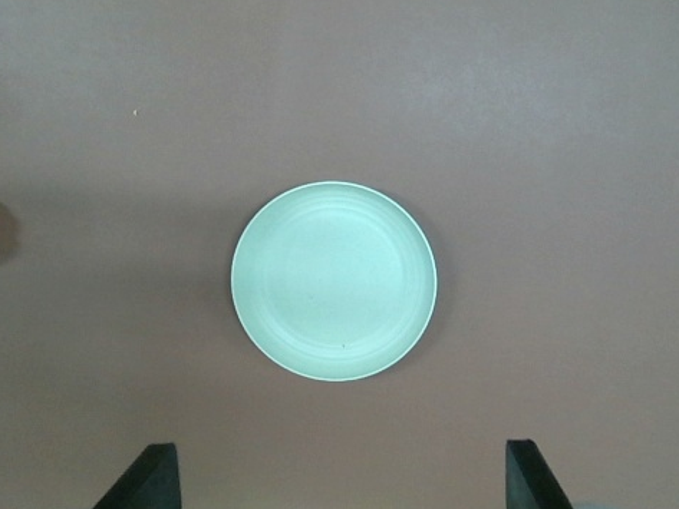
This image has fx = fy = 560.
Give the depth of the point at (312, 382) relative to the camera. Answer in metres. ~0.659 m
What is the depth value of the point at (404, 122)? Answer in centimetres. ~59.0 cm
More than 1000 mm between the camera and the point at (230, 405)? no
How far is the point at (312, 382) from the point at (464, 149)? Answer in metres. ~0.319 m
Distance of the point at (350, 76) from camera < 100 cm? yes
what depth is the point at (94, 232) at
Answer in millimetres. ~645 mm
